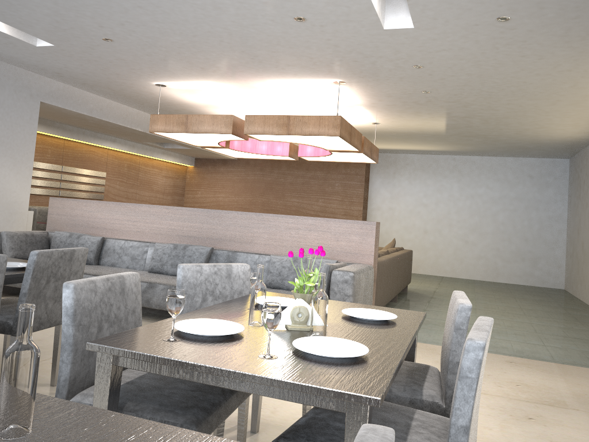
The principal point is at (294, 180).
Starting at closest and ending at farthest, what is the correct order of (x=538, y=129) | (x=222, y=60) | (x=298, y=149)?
(x=222, y=60) → (x=538, y=129) → (x=298, y=149)

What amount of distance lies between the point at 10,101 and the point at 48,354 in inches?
148

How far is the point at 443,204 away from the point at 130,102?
21.3 feet

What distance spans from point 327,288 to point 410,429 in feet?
8.48

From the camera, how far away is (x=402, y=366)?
6.40 feet

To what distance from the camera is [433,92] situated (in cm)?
573

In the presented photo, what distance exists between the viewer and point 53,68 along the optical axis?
5913 millimetres

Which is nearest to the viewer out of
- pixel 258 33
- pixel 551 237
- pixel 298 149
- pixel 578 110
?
pixel 258 33

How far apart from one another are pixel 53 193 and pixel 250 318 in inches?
296

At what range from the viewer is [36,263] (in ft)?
7.56

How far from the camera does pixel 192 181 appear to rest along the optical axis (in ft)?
39.2

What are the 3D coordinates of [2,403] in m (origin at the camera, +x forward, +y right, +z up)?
(0.78, -0.45, -0.34)

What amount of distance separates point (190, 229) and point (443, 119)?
3.94 m

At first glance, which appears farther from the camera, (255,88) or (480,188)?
(480,188)

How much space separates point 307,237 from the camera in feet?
15.7

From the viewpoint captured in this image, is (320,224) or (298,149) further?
(298,149)

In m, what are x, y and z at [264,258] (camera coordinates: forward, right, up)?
(4.75, -0.28, -0.72)

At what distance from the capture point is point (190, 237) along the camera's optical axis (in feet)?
17.1

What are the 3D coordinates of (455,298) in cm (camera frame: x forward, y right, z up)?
(185, 59, -43)

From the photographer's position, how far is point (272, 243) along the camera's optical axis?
4904 millimetres

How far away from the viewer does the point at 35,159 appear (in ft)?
25.8

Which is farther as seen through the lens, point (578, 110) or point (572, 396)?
point (578, 110)

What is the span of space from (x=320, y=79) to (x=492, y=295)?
15.4 feet
